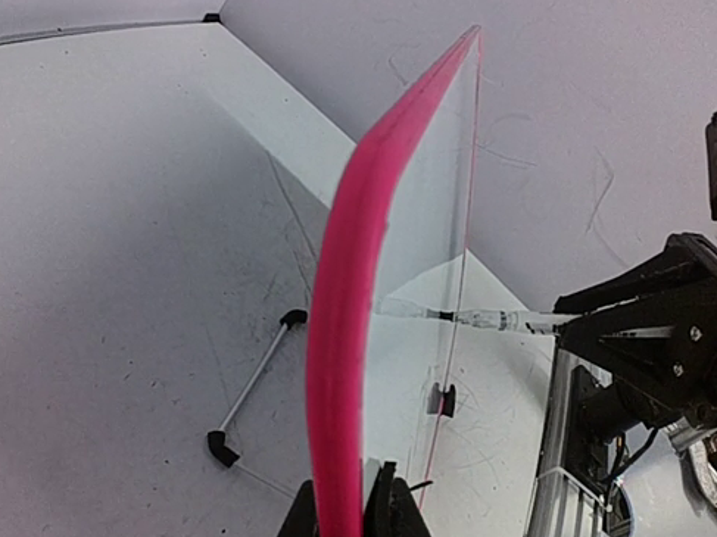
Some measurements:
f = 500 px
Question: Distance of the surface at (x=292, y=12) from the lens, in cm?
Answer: 69.6 cm

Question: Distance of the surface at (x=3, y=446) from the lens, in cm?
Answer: 21.7 cm

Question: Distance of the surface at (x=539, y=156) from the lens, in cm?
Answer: 64.1 cm

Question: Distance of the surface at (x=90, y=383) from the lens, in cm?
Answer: 27.5 cm

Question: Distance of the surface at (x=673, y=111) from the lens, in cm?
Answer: 54.1 cm

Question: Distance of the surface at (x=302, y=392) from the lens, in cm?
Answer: 37.7 cm

